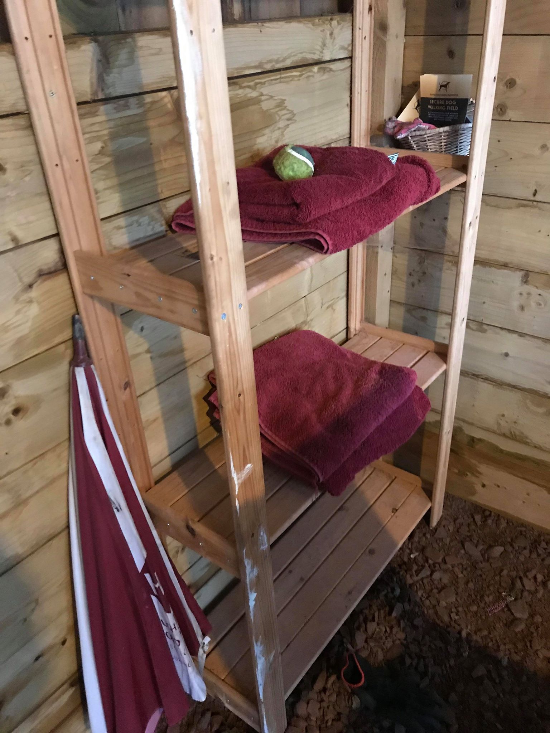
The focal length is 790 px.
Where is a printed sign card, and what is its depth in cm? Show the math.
Pixel: (444, 98)
Endpoints: (430, 121), (459, 74)
Size in pixels = sqrt((459 - 430)**2 + (121 - 74)**2) = 55 px
True size ~ 12.7 cm
Depth = focal length * true size / size in pixels = 790 * 12.7 / 55 = 182.4 cm
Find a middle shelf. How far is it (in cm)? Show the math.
Pixel: (284, 495)
Endpoints: (172, 537), (432, 341)
Size in pixels = sqrt((432 - 172)**2 + (537 - 341)**2) = 326 px
True size ~ 66.6 cm
Depth = focal length * true size / size in pixels = 790 * 66.6 / 326 = 161.4 cm
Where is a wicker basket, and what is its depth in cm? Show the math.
Pixel: (440, 140)
Endpoints: (400, 142), (471, 138)
Size in pixels = sqrt((471 - 400)**2 + (142 - 138)**2) = 71 px
True size ~ 16.1 cm
Depth = focal length * true size / size in pixels = 790 * 16.1 / 71 = 179.1 cm
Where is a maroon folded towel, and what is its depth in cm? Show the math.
Pixel: (330, 203)
Endpoints: (176, 229), (438, 188)
Size in pixels = sqrt((438 - 176)**2 + (229 - 188)**2) = 265 px
True size ~ 46.2 cm
Depth = focal length * true size / size in pixels = 790 * 46.2 / 265 = 137.7 cm
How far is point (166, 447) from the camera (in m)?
1.647
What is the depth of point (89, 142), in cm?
130.3
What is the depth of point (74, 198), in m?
1.293
